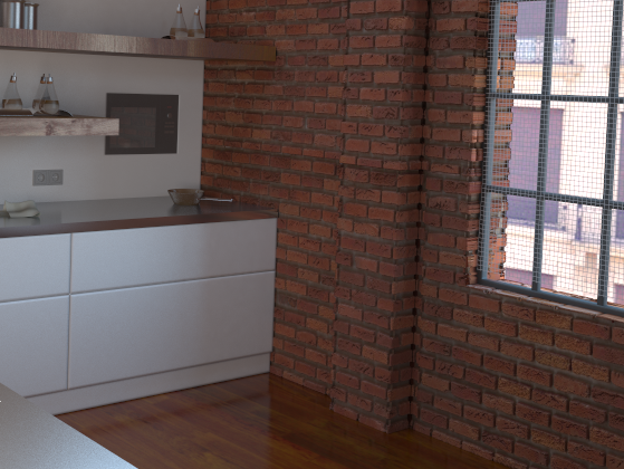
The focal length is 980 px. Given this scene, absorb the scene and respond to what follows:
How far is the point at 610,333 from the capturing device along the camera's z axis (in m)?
3.70

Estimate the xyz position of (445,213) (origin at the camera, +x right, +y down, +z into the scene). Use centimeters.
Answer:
(58, -9, 427)

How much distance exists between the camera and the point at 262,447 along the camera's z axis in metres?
4.21

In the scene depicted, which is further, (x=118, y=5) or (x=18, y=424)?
(x=118, y=5)

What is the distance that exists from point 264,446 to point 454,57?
1.82m

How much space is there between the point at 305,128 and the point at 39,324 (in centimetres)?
160

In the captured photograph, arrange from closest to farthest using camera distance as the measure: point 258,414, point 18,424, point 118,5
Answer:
point 18,424 < point 258,414 < point 118,5

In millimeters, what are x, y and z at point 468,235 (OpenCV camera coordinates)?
(660, -1, 4182)

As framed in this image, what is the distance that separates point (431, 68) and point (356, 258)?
36.3 inches

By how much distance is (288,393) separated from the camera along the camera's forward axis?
16.2ft

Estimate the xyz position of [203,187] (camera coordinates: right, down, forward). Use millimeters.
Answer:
(-624, -275, 5654)

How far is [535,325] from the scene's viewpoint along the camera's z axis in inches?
156

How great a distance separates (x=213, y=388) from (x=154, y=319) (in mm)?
499

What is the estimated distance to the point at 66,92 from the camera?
16.5ft

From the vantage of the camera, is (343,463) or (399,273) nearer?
(343,463)

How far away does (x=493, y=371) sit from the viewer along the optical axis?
13.6 ft

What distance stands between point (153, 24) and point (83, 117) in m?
1.05

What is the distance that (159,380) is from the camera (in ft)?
15.8

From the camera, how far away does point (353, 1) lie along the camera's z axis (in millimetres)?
4409

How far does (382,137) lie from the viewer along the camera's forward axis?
433 cm

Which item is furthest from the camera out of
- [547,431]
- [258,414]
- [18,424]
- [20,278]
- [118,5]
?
[118,5]

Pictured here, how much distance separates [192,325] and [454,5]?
200 cm
